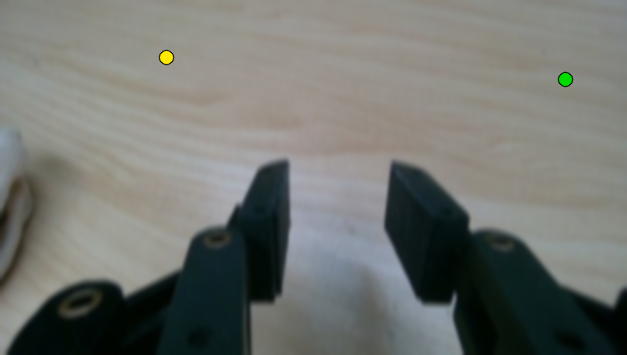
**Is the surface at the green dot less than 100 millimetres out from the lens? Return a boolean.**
False

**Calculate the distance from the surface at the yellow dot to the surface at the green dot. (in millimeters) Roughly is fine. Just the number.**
255

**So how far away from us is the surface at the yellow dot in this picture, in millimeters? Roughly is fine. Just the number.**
212

